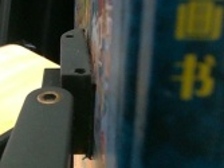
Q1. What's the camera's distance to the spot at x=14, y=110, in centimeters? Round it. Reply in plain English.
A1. The spot at x=14, y=110 lies at roughly 48 centimeters from the camera.

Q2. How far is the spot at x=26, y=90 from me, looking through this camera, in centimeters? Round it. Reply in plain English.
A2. The z-distance from the camera to the spot at x=26, y=90 is 54 centimeters.

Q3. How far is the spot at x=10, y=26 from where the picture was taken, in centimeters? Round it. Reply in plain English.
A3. The z-distance from the camera to the spot at x=10, y=26 is 162 centimeters.

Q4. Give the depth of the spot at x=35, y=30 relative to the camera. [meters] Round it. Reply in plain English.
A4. The distance from the camera to the spot at x=35, y=30 is 1.67 meters.

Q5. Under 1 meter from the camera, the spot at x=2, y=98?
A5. Yes

